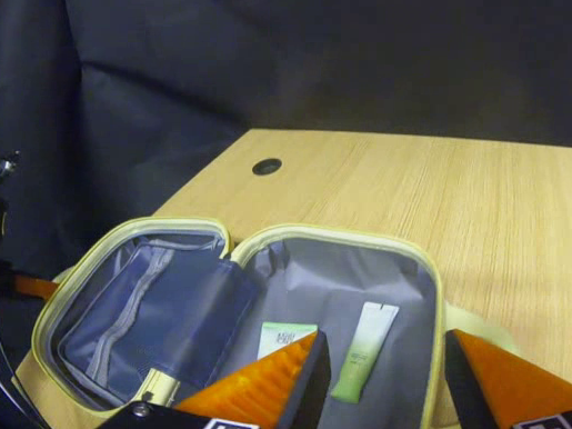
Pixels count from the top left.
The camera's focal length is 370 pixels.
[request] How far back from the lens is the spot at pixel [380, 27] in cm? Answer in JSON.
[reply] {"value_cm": 44.2}
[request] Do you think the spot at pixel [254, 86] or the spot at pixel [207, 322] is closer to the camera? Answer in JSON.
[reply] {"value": "spot at pixel [207, 322]"}
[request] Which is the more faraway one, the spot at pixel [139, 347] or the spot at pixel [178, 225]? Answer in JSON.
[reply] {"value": "spot at pixel [178, 225]"}
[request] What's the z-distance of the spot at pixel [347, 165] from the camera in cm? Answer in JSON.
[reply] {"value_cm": 55.5}
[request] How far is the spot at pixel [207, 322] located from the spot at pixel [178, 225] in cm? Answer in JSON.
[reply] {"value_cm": 14.3}
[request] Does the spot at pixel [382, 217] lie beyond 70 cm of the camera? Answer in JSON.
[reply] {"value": false}
